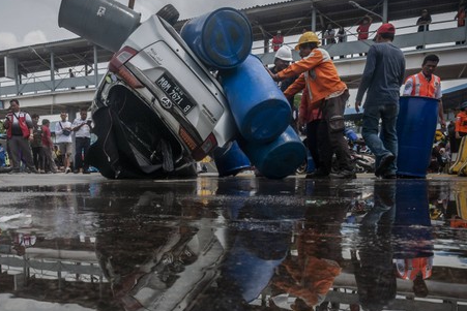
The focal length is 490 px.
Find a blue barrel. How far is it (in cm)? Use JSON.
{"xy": [256, 101], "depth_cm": 458.7}
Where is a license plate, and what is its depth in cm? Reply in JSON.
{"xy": [175, 93], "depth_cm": 459.3}
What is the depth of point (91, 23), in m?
5.101
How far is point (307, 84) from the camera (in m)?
5.714
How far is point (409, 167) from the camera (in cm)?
559.5
